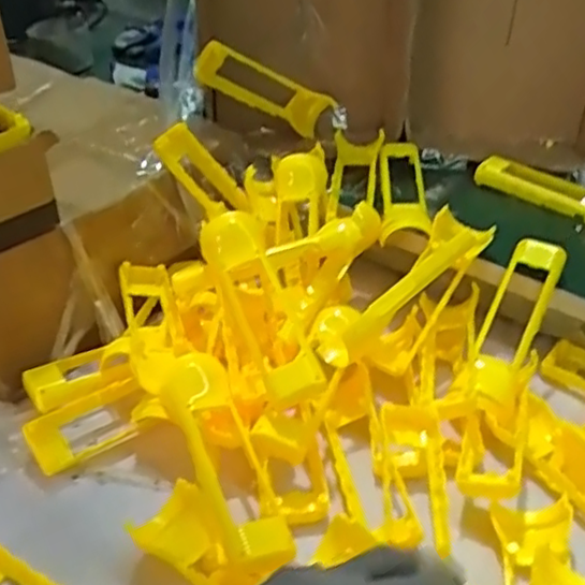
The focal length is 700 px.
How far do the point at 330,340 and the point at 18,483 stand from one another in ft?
0.84

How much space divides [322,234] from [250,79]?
0.24 m

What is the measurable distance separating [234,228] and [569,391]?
0.32m

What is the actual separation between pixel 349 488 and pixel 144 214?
309 mm

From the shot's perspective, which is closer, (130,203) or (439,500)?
(439,500)

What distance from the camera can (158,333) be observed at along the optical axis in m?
0.58

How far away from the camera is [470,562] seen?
460 millimetres

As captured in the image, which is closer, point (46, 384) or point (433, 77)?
point (46, 384)

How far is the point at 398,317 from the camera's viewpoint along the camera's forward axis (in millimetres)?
628

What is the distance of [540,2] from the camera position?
79.0 centimetres

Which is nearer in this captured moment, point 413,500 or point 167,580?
point 167,580

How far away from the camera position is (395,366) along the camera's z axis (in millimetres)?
585

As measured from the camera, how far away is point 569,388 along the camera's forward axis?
1.969ft

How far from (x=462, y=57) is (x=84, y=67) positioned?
1.782ft

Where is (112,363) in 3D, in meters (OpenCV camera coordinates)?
(-0.145, 0.057, 0.561)

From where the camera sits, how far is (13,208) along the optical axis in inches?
20.73

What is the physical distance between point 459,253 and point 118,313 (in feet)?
1.01

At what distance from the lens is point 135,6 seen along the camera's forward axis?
1944mm

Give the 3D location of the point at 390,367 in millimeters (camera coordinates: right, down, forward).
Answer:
(82, 63, 582)

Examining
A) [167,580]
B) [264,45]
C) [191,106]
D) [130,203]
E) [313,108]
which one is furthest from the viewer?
[264,45]

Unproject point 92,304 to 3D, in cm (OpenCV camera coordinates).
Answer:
(-17.3, 1.0, 60.4)

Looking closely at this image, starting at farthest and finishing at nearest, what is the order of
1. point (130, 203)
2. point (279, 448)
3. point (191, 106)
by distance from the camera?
point (191, 106) > point (130, 203) > point (279, 448)

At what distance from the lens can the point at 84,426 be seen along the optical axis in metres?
0.54
